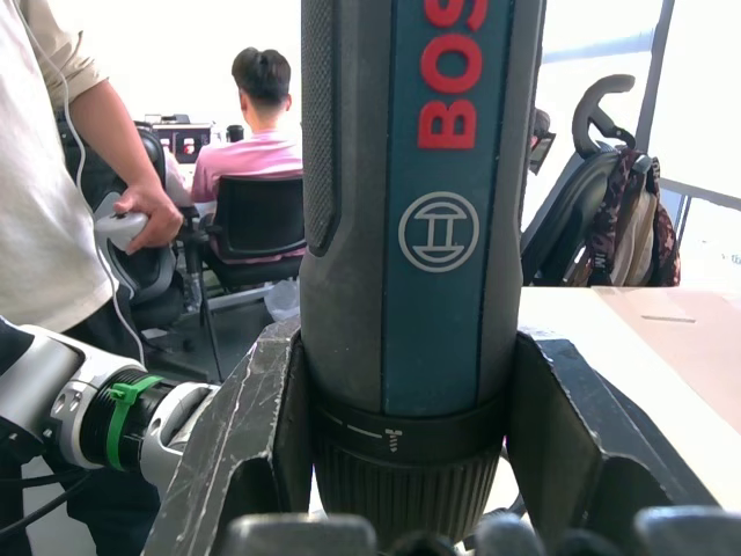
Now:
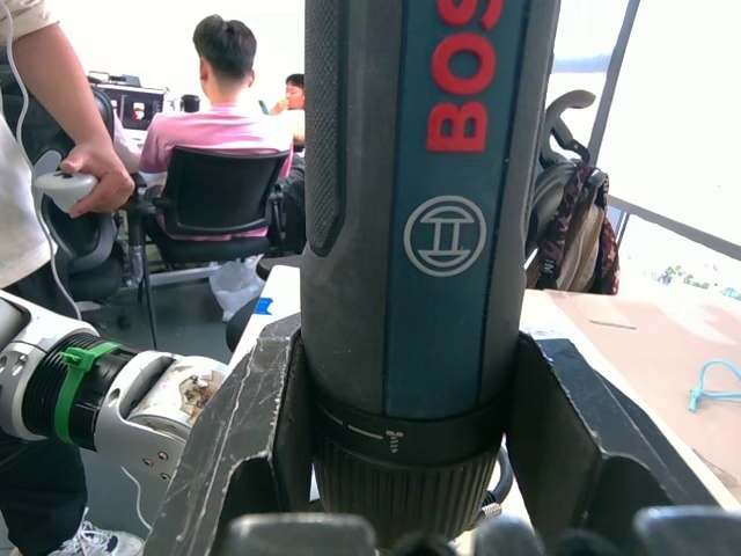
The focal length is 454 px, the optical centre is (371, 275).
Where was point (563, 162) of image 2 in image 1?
[605, 151]
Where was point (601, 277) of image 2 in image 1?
[659, 267]
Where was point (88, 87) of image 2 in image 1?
[136, 132]
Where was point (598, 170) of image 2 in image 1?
[644, 156]
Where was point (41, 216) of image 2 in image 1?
[103, 255]
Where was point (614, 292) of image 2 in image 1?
[675, 283]
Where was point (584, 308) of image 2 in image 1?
[635, 303]
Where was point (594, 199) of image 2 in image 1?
[644, 186]
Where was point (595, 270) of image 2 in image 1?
[652, 260]
